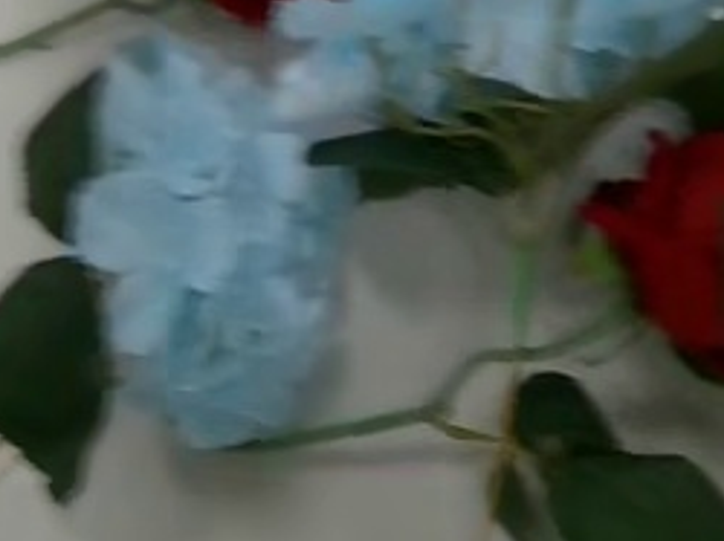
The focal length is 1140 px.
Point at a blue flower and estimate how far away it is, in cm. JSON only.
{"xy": [218, 250], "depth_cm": 38.6}
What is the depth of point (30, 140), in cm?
48.1
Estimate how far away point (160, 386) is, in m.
0.39
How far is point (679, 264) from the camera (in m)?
0.30
